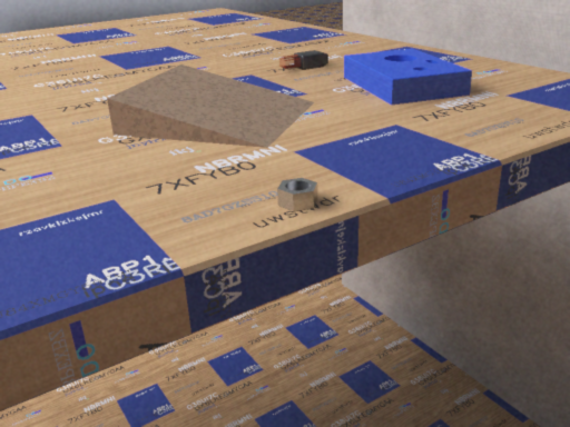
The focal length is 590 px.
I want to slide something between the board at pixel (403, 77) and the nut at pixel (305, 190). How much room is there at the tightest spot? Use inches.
6 inches.
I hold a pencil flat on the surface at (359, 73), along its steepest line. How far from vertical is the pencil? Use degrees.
0 degrees.
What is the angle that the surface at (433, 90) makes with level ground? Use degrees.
90 degrees.
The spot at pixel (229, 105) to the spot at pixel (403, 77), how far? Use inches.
5 inches.
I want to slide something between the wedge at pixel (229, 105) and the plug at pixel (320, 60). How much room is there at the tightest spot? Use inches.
3 inches.
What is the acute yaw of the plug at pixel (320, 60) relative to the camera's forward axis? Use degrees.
65 degrees.
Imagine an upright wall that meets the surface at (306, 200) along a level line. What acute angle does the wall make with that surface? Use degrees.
0 degrees.
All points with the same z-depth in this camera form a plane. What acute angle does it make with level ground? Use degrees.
64 degrees.
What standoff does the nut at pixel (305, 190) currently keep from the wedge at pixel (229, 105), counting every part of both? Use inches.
3 inches.
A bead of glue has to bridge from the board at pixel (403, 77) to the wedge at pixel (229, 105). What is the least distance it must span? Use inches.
2 inches.
